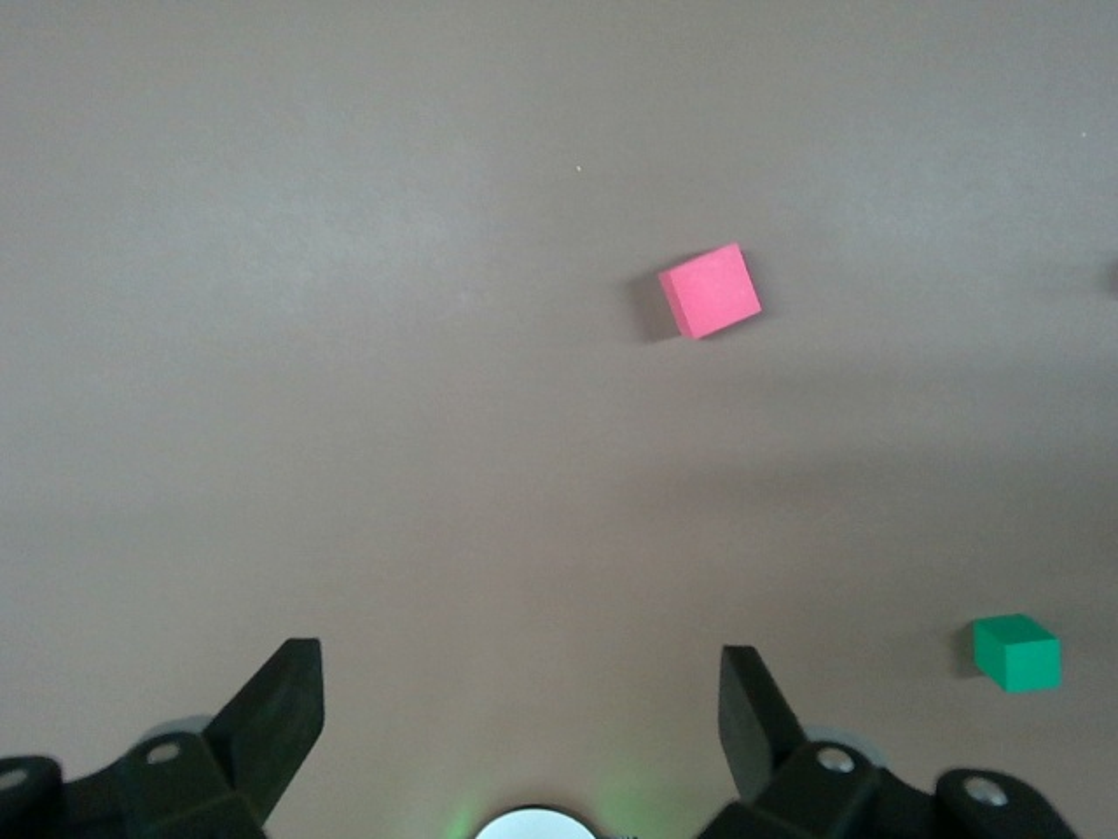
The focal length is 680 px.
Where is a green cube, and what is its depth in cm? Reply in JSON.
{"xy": [1015, 647], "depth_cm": 61.7}
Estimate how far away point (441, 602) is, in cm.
66.4
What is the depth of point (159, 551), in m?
0.66
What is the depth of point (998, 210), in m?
0.59
